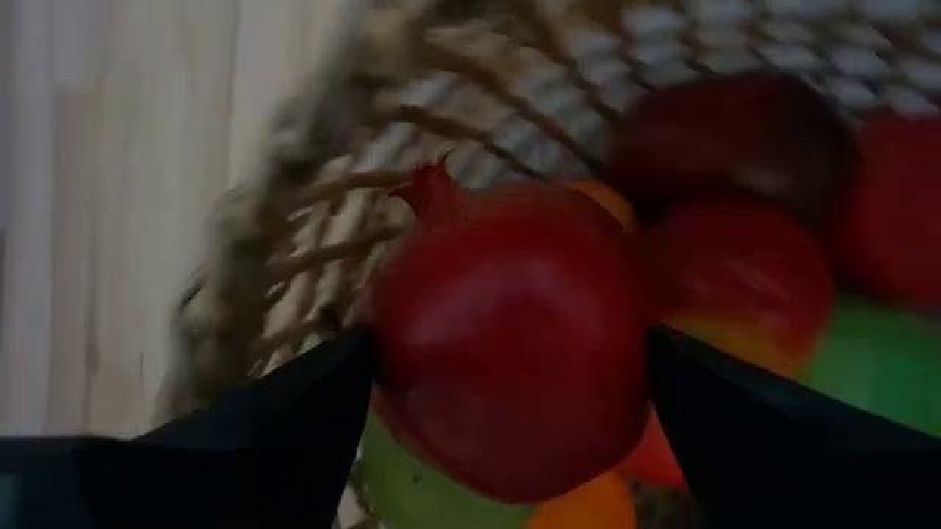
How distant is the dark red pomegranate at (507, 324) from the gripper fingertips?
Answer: 0.5 inches, roughly.
